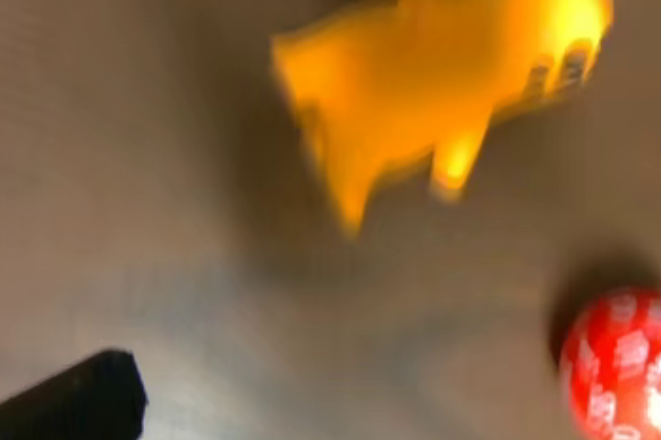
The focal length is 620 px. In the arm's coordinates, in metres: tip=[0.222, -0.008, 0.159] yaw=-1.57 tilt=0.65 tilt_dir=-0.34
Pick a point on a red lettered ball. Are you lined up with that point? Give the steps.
Red lettered ball: pixel (641, 371)
Spot straight below the gripper: (318, 305)
Gap right in the image ≈ 0.113 m
Gap up in the image ≈ -0.020 m
Image right, in the arm's axes = (cos(yaw), sin(yaw)) = (cos(-1.57), sin(-1.57)) = (0.001, -1.000)
Image up, in the arm's axes = (-sin(yaw), cos(yaw)) = (1.000, 0.001)
Move = gap right × image right + gap up × image up = 0.113 × (0.001, -1.000) + (-0.020) × (1.000, 0.001) = (-0.020, -0.113) m
New position = tip + move = (0.222, -0.008) + (-0.020, -0.113) = (0.202, -0.121) m
Distance to move = √((-0.020)² + (-0.113)²) = 0.115 m
Lined up (within 0.02 m)? 0.115 ≥ 0.02, so no
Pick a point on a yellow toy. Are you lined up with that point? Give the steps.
Yellow toy: pixel (461, 50)
Spot straight below the gripper: (318, 305)
Gap right in the image ≈ 0.042 m
Gap up in the image ≈ 0.094 m
Image right, in the arm's axes = (cos(yaw), sin(yaw)) = (cos(-1.57), sin(-1.57)) = (0.001, -1.000)
Image up, in the arm's axes = (-sin(yaw), cos(yaw)) = (1.000, 0.001)
Move = gap right × image right + gap up × image up = 0.042 × (0.001, -1.000) + 0.094 × (1.000, 0.001) = (0.094, -0.042) m
New position = tip + move = (0.222, -0.008) + (0.094, -0.042) = (0.316, -0.050) m
Distance to move = √(0.094² + (-0.042)²) = 0.103 m
Lined up (within 0.02 m)? 0.103 ≥ 0.02, so no
